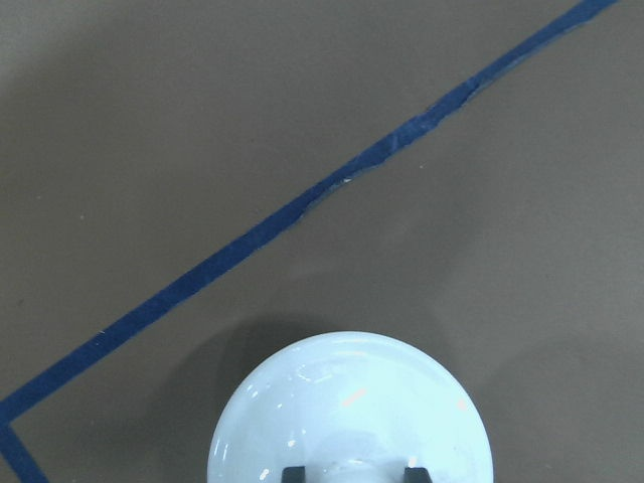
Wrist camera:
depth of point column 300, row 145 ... 0.211 meters.
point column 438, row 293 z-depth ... 0.207 meters.
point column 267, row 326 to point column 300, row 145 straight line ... 0.082 meters.
